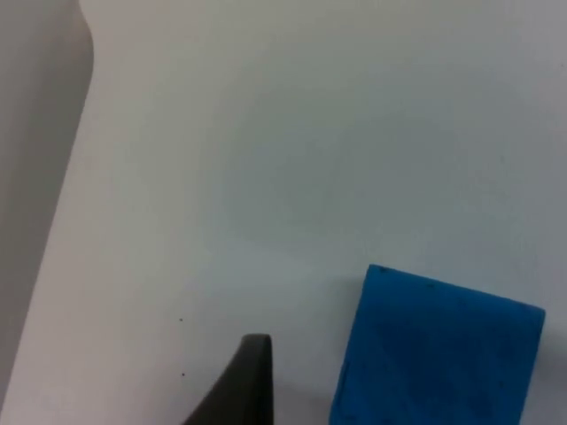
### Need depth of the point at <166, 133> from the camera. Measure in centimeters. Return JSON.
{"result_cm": 27.1}

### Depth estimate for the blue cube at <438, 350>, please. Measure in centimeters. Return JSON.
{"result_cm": 15.3}

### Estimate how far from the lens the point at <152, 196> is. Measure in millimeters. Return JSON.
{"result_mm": 266}

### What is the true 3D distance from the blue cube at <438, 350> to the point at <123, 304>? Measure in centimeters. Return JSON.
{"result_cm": 16.1}

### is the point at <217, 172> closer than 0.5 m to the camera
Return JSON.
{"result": true}

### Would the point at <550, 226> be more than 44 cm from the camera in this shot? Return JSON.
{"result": false}

